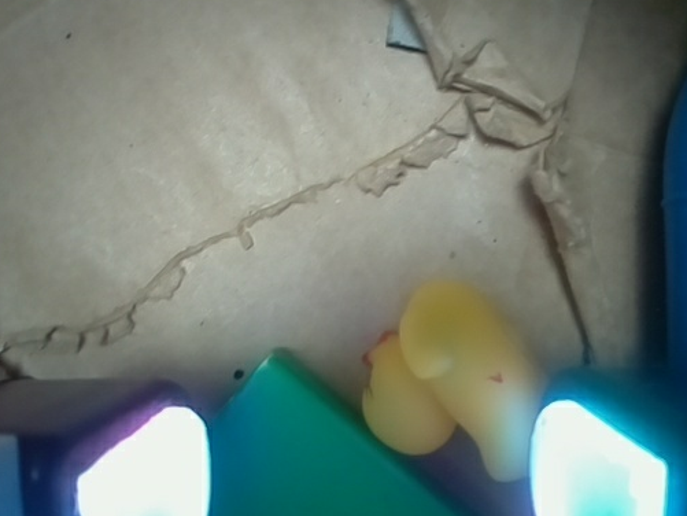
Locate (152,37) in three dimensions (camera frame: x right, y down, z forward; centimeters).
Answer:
(-3.8, -4.4, 8.8)

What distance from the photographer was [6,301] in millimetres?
89

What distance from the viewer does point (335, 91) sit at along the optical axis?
0.287 ft

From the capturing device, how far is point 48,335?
0.290 feet

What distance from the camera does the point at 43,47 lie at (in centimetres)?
8.8

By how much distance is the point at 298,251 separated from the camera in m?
0.088

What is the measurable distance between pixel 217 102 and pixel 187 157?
12 millimetres

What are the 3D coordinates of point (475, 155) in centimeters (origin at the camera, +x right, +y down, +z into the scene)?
(2.6, -2.0, 8.7)

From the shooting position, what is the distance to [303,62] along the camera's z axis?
87 mm

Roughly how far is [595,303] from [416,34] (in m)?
0.063

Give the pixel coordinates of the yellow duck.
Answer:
(449, 380)

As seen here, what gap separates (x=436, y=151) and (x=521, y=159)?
0.017 m

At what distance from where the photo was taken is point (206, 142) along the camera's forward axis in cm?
8.8

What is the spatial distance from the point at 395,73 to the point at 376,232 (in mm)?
31

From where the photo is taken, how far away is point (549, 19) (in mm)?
85

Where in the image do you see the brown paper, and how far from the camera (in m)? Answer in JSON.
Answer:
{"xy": [213, 118], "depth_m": 0.088}

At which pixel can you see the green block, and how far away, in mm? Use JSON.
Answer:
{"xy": [336, 485], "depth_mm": 74}
